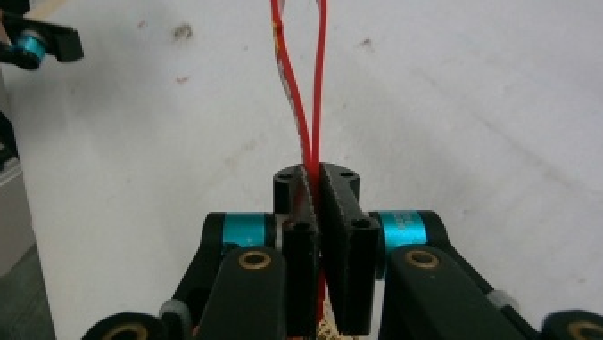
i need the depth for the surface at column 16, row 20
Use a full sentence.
The surface at column 16, row 20 lies at roughly 213 millimeters from the camera.
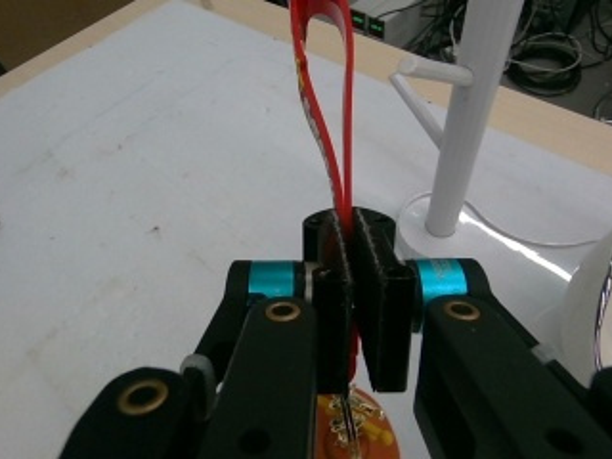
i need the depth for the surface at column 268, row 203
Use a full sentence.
The surface at column 268, row 203 lies at roughly 329 millimeters from the camera.
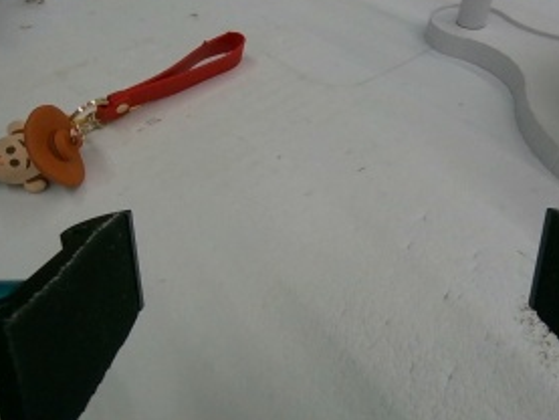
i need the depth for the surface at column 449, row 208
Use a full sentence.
The surface at column 449, row 208 lies at roughly 205 millimeters from the camera.
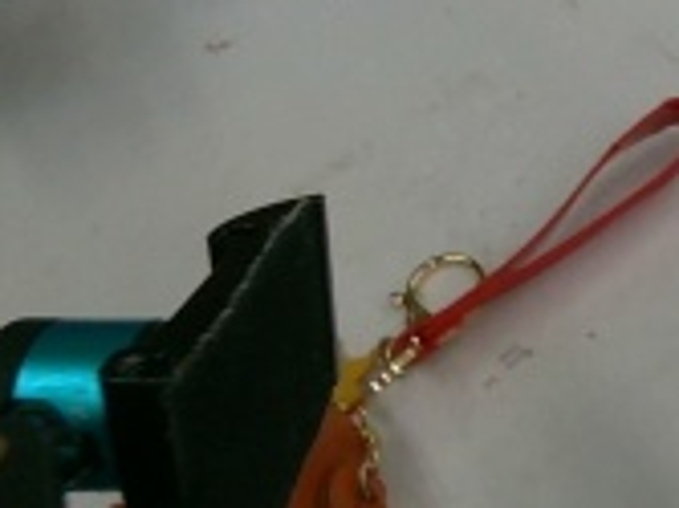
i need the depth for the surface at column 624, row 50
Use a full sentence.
The surface at column 624, row 50 lies at roughly 279 millimeters from the camera.
